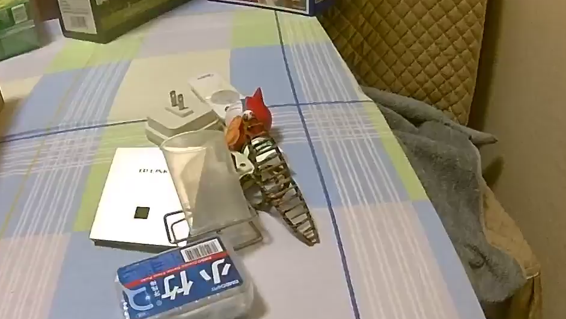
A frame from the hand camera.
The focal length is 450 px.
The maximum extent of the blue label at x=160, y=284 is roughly 7.6 cm.
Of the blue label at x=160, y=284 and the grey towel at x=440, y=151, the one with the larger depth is the grey towel.
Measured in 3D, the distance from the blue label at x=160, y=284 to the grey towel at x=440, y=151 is 66.3 cm.
